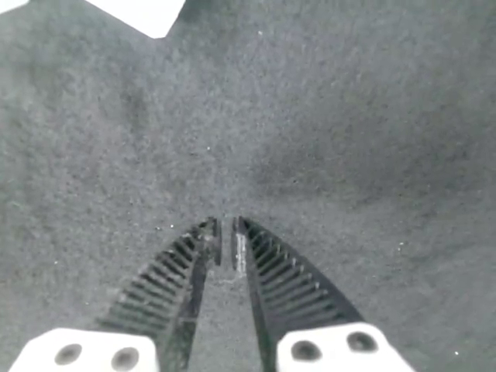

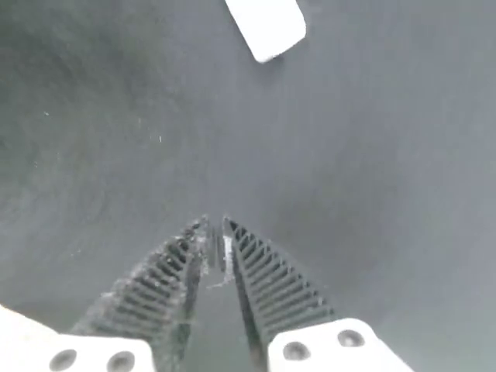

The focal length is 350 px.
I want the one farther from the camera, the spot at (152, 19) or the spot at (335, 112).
spot at (335, 112)
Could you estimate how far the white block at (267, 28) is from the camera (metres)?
0.182
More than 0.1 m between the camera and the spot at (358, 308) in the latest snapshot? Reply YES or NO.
YES
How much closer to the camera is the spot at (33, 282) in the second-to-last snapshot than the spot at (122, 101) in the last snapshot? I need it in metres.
0.029
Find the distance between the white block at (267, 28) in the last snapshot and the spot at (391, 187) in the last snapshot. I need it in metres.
0.146
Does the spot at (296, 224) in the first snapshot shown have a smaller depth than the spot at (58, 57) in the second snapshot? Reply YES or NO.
YES
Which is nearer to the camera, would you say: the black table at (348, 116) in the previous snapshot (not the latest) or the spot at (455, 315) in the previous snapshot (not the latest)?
black table at (348, 116) in the previous snapshot (not the latest)
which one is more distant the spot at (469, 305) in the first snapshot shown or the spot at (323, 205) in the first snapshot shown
spot at (469, 305) in the first snapshot shown
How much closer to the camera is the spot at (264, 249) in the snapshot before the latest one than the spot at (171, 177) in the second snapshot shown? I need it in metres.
0.097
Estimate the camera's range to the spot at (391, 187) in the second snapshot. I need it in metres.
0.257
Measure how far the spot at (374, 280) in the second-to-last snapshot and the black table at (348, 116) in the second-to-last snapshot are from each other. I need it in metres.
0.078
